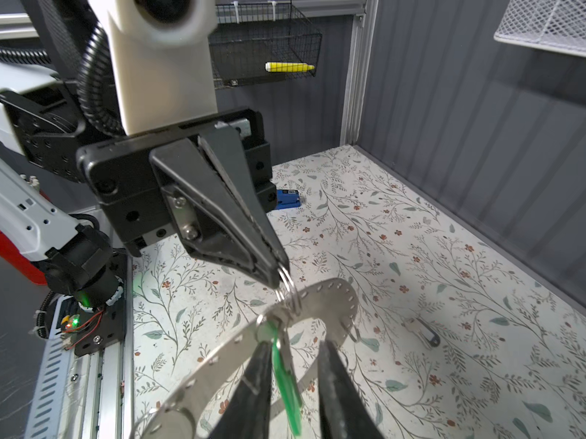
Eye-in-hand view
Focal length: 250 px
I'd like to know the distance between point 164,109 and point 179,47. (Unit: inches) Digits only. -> 1.2
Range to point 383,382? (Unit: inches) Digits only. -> 14.4
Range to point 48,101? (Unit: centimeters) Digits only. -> 21.0
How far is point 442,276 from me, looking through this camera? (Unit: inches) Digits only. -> 19.2
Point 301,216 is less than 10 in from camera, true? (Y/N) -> N
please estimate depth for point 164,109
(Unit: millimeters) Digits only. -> 129
